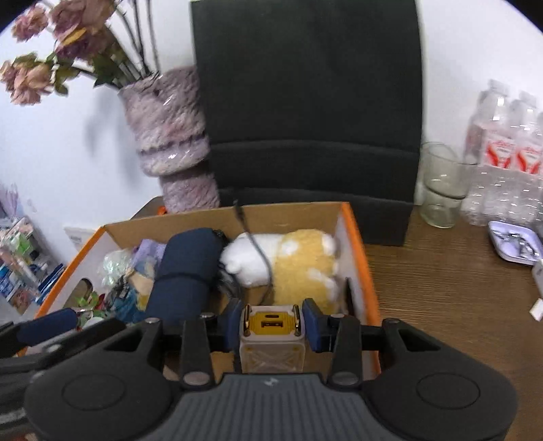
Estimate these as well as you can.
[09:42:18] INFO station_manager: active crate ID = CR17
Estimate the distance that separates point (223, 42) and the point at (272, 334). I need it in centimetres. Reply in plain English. Measured in 3D, the distance from point (223, 42) to the point at (272, 334) is 28.4 cm.
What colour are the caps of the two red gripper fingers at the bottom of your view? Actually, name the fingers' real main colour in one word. Black
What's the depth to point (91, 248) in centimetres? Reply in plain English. Along the camera's viewing axis, point (91, 248) is 27.0 cm out.
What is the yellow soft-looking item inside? The open wooden box
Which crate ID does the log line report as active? CR17
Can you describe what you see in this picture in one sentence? Black gripper fingers are in front of an open wooden box of assorted items on a brown table, with a large black panel, a vase of flowers, a drinking glass and clear bottles behind it.
